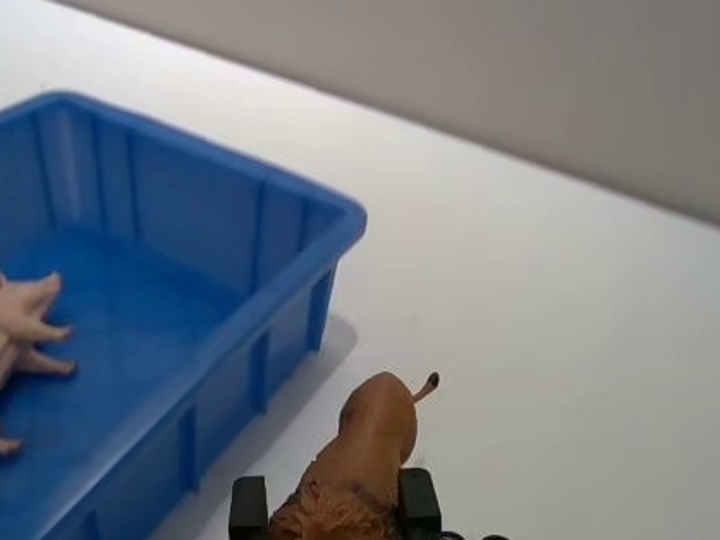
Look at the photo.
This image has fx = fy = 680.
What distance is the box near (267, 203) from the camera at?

0.311 m

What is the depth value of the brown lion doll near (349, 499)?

0.157 m

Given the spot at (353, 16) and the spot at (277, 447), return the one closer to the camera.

The spot at (277, 447)

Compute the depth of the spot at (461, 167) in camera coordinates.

0.502 m

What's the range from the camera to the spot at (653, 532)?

0.272 m

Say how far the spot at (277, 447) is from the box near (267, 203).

0.110 m

